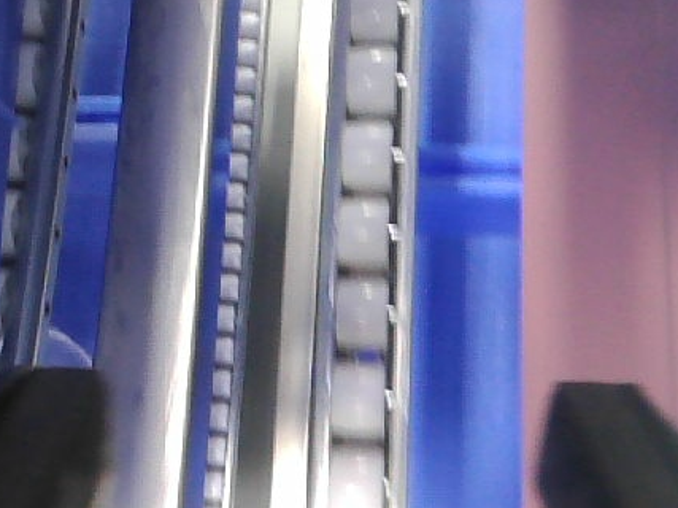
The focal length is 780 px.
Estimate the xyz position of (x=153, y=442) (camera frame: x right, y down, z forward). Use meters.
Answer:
(-0.065, 0.066, 0.274)

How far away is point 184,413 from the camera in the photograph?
27.8 centimetres

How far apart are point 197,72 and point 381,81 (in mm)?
83

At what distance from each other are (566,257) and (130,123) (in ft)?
0.550

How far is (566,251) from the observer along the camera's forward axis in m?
0.268

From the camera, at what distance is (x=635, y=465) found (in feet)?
0.300

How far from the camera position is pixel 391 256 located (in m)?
0.326

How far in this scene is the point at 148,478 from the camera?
0.270m

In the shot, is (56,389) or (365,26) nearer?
(56,389)

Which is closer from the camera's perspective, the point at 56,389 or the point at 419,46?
the point at 56,389

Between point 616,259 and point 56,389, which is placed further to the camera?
point 616,259

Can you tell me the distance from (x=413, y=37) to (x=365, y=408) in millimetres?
161

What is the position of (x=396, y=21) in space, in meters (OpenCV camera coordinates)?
(0.025, -0.103, 0.347)

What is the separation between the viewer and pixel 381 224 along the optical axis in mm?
328

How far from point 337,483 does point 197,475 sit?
0.055 m

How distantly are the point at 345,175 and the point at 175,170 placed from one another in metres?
0.075

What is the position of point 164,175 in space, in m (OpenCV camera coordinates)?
(-0.066, -0.030, 0.295)

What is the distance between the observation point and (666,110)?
25.3cm

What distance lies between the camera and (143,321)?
28.2 centimetres

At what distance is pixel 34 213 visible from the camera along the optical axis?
13.66 inches

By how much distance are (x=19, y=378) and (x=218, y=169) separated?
21.9cm
